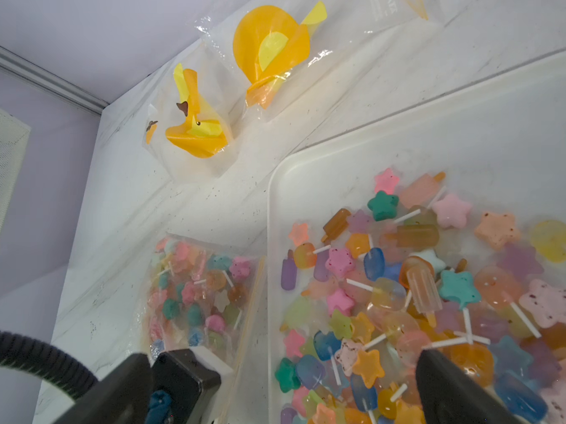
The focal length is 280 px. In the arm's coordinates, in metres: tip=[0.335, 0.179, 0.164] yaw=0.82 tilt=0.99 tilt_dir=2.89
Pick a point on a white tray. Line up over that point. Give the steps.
White tray: at (494, 112)
Where the gripper would land: (391, 345)
Offset right in the picture: about 0.086 m
Offset up in the picture: about 0.145 m
Picture right, in the arm's axes = (cos(yaw), sin(yaw)) = (cos(0.82), sin(0.82)) = (0.682, 0.731)
Picture up, in the arm's axes = (-sin(yaw), cos(yaw)) = (-0.731, 0.682)
Move = offset right * picture right + offset up * picture up = 0.086 * (0.682, 0.731) + 0.145 * (-0.731, 0.682) = (-0.047, 0.162) m
Target = tip + move = (0.335, 0.179) + (-0.047, 0.162) = (0.288, 0.341) m
Length of the move = sqrt((-0.047)^2 + 0.162^2) = 0.169 m
Lined up before moving (within 0.02 m)? 0.169 >= 0.02, so no
